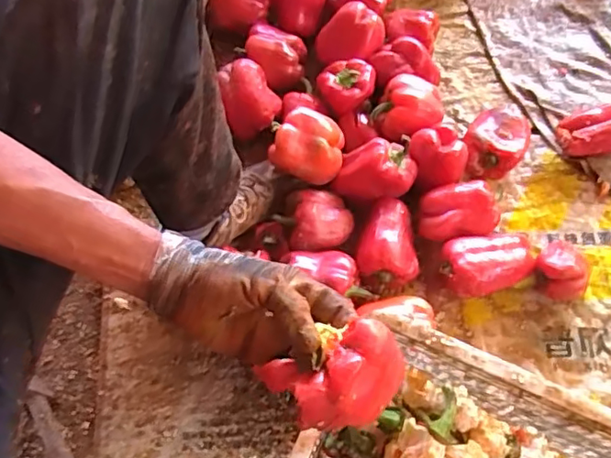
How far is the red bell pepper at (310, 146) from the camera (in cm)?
81.8
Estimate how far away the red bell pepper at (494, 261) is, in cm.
80.8
